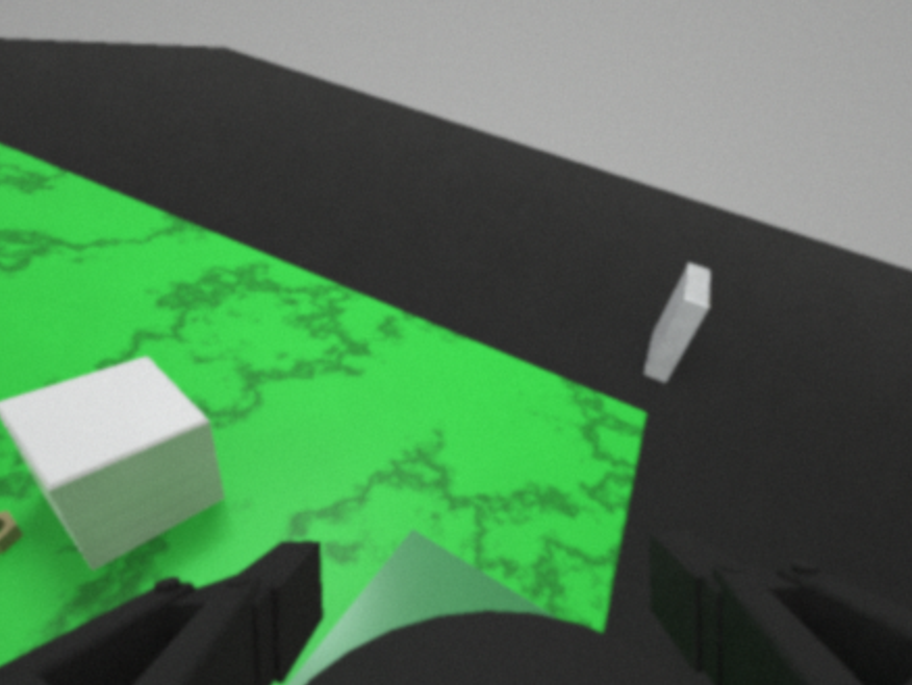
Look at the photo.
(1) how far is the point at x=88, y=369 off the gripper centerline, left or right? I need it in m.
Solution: left 0.244 metres
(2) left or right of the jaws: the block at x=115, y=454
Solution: left
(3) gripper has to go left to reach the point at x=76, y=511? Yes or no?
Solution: yes
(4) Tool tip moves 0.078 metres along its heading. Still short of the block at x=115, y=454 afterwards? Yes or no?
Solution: no
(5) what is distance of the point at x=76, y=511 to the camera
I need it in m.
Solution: 0.185 metres
